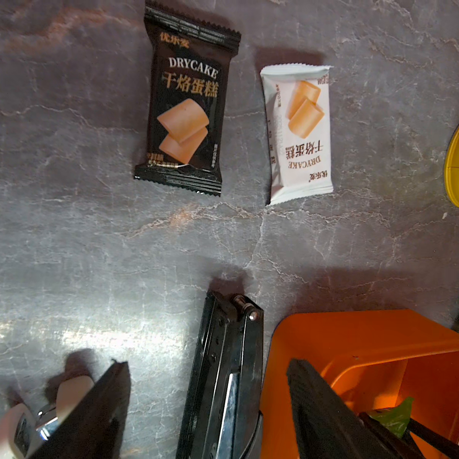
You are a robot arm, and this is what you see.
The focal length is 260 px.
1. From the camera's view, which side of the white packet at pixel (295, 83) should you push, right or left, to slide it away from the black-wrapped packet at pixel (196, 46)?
Left.
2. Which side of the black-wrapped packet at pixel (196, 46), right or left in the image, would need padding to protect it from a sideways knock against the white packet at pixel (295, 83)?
Right.
